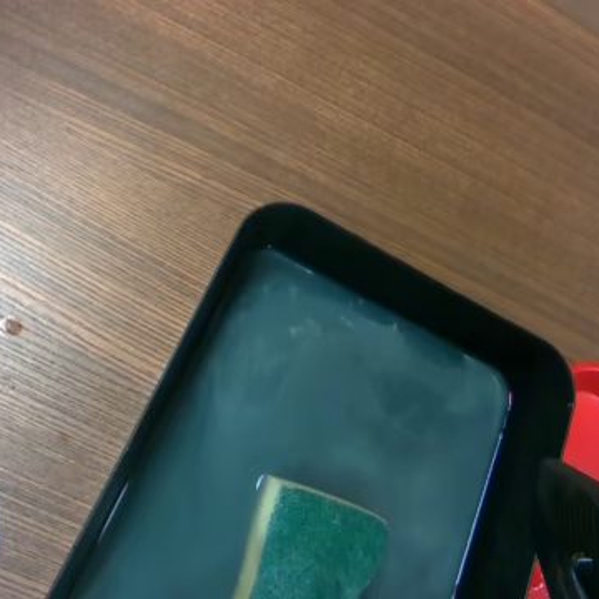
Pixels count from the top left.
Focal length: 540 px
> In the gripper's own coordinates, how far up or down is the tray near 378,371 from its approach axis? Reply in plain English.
Go 88mm down.
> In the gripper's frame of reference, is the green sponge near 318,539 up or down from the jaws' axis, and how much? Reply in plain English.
121mm down in the wrist view.
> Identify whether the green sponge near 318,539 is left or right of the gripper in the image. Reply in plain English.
Right.
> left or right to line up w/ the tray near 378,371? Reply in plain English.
Right!
